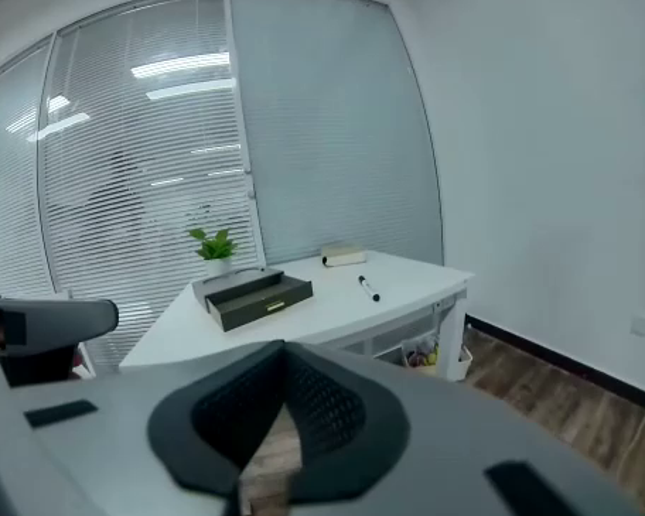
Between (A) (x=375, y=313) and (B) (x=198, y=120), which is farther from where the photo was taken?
(B) (x=198, y=120)

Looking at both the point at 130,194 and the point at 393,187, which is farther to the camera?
the point at 393,187

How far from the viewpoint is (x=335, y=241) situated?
1.046 m

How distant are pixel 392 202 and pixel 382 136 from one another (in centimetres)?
37.4

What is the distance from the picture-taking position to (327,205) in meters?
1.004

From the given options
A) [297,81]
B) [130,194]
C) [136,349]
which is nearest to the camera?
[136,349]

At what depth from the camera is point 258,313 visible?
0.435 metres

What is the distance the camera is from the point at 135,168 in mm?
661

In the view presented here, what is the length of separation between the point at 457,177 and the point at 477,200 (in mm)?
180

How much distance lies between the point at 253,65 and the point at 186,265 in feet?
3.319

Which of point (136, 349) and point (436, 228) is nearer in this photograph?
point (136, 349)

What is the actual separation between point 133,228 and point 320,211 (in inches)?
33.64

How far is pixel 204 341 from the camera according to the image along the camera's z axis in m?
0.354

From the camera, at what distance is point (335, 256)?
78.8cm

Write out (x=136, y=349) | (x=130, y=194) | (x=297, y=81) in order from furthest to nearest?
(x=297, y=81), (x=130, y=194), (x=136, y=349)

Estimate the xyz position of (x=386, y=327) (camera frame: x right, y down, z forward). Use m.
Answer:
(0.133, 0.142, 0.429)

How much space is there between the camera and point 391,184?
1119 mm

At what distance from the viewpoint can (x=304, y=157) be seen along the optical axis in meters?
0.930

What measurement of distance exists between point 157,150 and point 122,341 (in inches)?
36.02

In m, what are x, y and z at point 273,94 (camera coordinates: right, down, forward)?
(-0.214, -0.780, 0.827)

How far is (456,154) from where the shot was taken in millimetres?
1109

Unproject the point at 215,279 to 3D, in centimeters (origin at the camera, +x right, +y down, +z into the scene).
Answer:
(-33.0, 7.0, 61.2)

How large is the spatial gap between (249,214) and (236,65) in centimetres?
74.4
